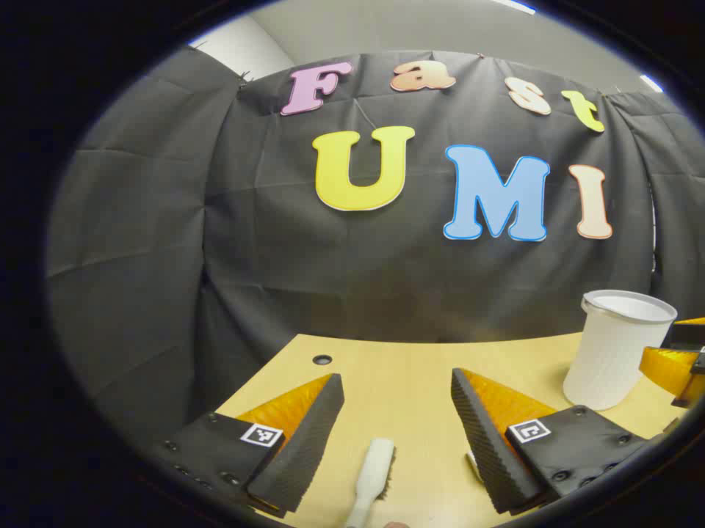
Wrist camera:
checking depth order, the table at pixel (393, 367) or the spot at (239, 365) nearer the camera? The table at pixel (393, 367).
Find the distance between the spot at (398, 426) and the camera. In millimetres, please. 333 mm.
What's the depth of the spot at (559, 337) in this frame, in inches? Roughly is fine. 23 in.
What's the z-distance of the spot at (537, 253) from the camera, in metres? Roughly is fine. 0.58 m.
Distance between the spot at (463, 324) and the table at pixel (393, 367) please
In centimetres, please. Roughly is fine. 28 cm.
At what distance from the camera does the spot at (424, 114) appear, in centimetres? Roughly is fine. 64 cm.
